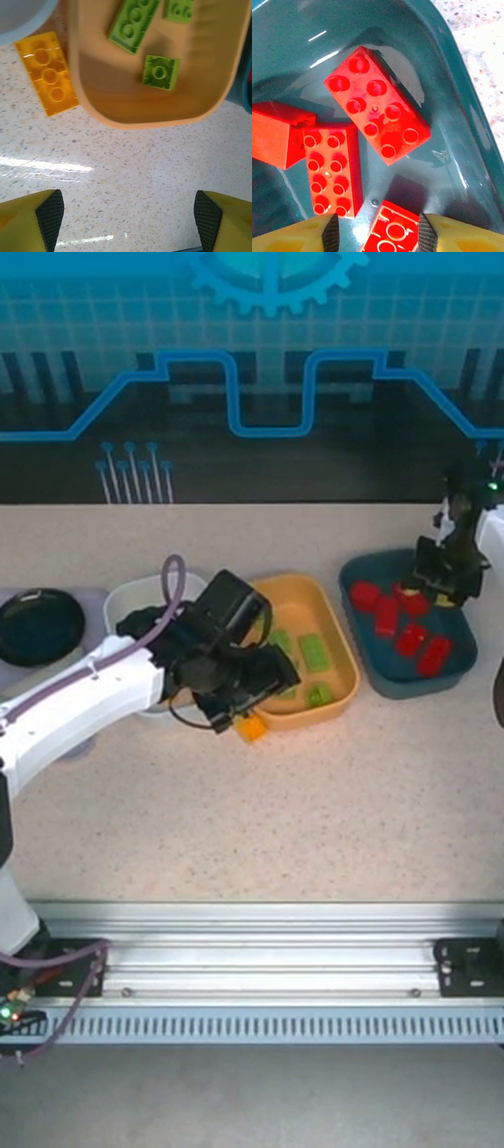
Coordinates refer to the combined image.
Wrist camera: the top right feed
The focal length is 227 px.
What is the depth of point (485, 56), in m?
0.127
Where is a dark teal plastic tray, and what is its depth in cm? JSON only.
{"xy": [259, 52], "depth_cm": 11.5}
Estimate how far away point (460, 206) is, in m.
0.151
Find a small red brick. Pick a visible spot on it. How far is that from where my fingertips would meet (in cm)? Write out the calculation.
Where the fingertips would meet: pixel (378, 224), depth ≈ 9.3 cm
Small red brick: pixel (388, 245), depth ≈ 15.0 cm
Ahead = object depth − fingertip depth = 15.0 − 9.3 = 5.7 cm
Right of the fingertips ≈ 0.8 cm
Down from the fingertips ≈ 3.5 cm
Distance = √(ahead² + right² + down²) = √(5.7² + 0.8² + 3.5²) = 6.7 cm
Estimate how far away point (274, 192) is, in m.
0.186
